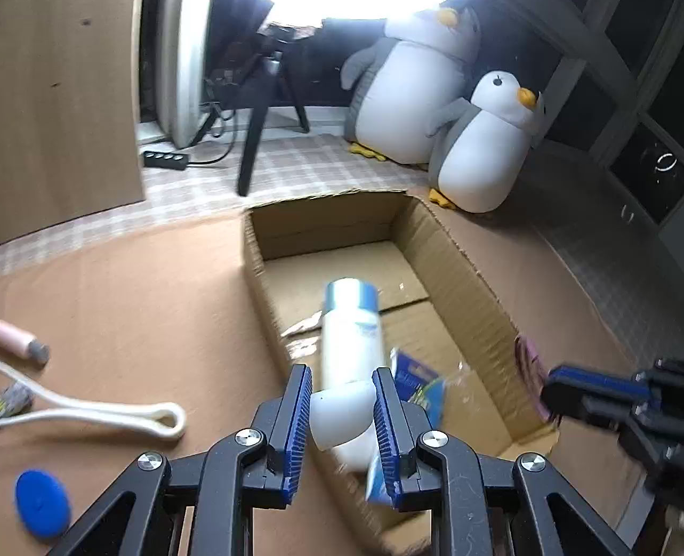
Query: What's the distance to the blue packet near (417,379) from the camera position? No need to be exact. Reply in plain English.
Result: The blue packet near (417,379) is at a depth of 0.23 m.
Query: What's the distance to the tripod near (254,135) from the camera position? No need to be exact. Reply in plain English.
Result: The tripod near (254,135) is at a depth of 0.33 m.
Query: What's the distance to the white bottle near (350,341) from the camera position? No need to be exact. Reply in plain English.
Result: The white bottle near (350,341) is at a depth of 0.23 m.
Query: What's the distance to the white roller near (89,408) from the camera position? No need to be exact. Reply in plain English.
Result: The white roller near (89,408) is at a depth of 0.16 m.
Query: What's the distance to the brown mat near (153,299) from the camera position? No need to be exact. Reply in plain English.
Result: The brown mat near (153,299) is at a depth of 0.25 m.
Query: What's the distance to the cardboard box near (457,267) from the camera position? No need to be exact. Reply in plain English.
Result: The cardboard box near (457,267) is at a depth of 0.29 m.
